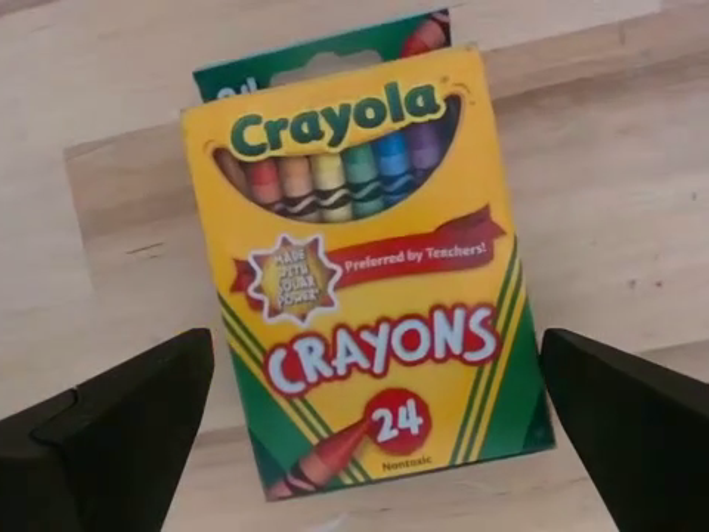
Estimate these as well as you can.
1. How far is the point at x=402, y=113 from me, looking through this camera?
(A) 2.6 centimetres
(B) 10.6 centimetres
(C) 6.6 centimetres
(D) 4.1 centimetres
B
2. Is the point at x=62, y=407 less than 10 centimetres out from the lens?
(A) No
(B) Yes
B
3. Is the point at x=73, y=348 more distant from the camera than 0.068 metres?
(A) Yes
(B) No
A
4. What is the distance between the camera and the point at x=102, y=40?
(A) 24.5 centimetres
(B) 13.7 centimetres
B
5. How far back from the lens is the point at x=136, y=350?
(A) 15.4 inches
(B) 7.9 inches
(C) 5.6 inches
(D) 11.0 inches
C
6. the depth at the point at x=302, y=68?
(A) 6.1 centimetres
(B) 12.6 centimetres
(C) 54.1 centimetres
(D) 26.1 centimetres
B
